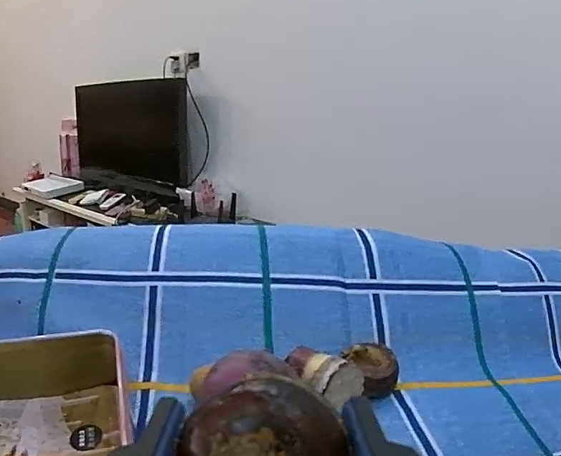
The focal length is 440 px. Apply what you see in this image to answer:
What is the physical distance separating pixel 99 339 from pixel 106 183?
6.418 ft

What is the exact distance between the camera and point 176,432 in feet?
0.33

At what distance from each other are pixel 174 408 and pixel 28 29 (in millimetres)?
3306

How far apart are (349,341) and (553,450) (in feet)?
0.52

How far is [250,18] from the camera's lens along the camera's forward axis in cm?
154.5

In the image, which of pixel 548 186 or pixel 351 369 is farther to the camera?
pixel 548 186

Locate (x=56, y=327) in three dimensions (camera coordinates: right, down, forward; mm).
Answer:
(-153, 64, 267)

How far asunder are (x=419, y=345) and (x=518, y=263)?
13.0 centimetres

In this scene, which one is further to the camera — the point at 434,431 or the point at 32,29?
the point at 32,29

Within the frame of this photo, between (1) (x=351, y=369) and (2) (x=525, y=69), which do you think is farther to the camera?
(2) (x=525, y=69)

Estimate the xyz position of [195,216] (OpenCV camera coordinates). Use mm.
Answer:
(-306, -46, 1574)

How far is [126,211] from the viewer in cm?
168.5

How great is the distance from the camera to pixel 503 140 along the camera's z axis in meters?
1.15

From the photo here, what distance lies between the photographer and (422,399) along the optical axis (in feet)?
0.83

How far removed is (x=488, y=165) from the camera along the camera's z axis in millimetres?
1192

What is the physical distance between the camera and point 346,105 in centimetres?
141.4

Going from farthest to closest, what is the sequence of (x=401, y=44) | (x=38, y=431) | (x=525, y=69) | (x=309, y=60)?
(x=309, y=60), (x=401, y=44), (x=525, y=69), (x=38, y=431)

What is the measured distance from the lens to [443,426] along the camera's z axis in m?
0.23

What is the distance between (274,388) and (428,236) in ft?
4.35

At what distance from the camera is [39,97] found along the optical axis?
2532 millimetres

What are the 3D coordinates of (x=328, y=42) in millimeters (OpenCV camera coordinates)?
(163, -636, 1399)

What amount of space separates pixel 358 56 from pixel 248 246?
1.21m

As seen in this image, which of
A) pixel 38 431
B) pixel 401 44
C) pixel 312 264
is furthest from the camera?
pixel 401 44
